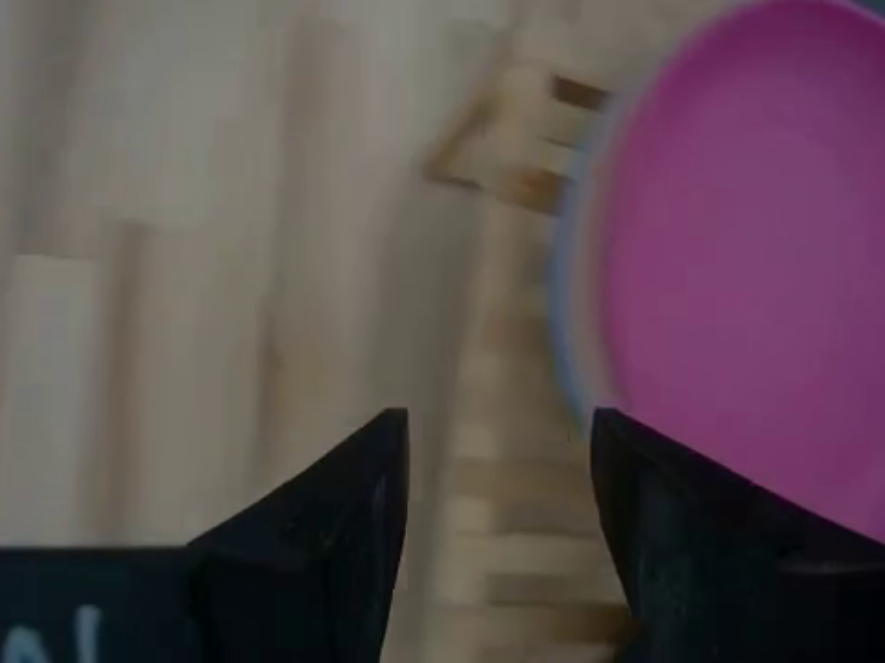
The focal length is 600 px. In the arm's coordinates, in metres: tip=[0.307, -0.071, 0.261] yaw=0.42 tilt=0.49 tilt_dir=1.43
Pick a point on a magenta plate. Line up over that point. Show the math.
Magenta plate: at (802, 277)
Where the gripper would land: (352, 395)
Gap right in the image ≈ 0.127 m
Gap up in the image ≈ 0.045 m
Image right, in the arm's axes = (cos(yaw), sin(yaw)) = (cos(0.42), sin(0.42)) = (0.913, 0.408)
Image up, in the arm's axes = (-sin(yaw), cos(yaw)) = (-0.408, 0.913)
Move = gap right × image right + gap up × image up = 0.127 × (0.913, 0.408) + 0.045 × (-0.408, 0.913) = (0.098, 0.093) m
Goal = tip + move = (0.307, -0.071) + (0.098, 0.093) = (0.405, 0.022) m
Distance to move = √(0.098² + 0.093²) = 0.135 m
Already lined up (within 0.02 m)? 0.135 ≥ 0.02, so no
